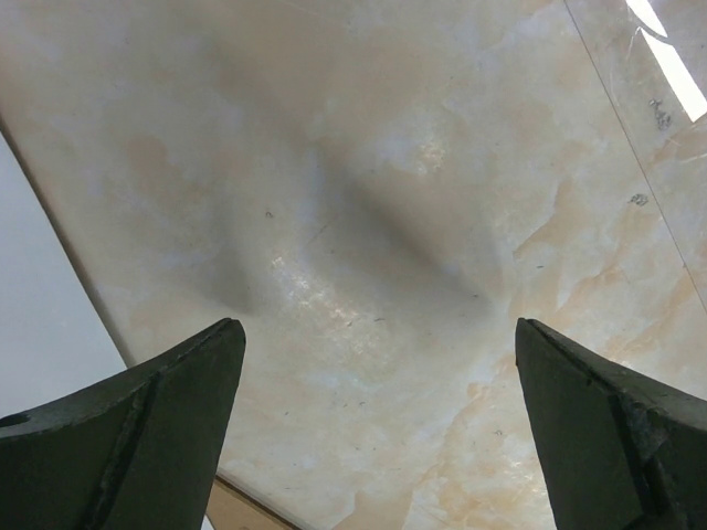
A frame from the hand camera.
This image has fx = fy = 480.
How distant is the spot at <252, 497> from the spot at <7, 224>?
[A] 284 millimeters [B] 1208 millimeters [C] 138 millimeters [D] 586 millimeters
C
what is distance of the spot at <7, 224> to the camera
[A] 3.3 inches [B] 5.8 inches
B
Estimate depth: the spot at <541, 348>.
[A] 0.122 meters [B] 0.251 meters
A
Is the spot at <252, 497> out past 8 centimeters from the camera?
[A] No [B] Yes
B
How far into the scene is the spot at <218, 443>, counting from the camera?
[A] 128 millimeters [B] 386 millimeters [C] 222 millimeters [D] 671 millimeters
A
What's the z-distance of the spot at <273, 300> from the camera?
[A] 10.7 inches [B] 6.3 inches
B
